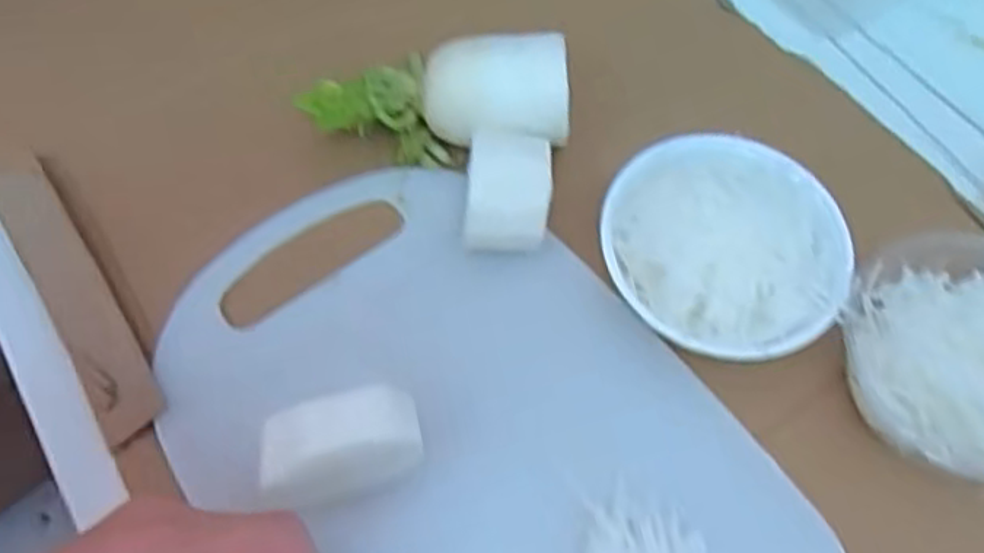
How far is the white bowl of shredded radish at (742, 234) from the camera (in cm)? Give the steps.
Edges: (600, 247), (854, 247)
Physical size: about 12.0 cm
Size in the image = 854 - 600 = 254 px
Focal length: about 880 px
Depth = focal length * physical size / size in the image = 880 * 12.0 / 254 = 41.6 cm
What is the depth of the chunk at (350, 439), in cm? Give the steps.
Edges: (258, 466), (420, 426)
Physical size: about 6.9 cm
Size in the image = sqrt((420 - 258)^2 + (466 - 426)^2) = 167 px
Depth = focal length * physical size / size in the image = 880 * 6.9 / 167 = 36.4 cm
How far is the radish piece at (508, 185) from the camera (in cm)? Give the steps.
Edges: (507, 132), (507, 252)
Physical size: about 5.9 cm
Size in the image = 252 - 132 = 120 px
Depth = focal length * physical size / size in the image = 880 * 5.9 / 120 = 43.3 cm
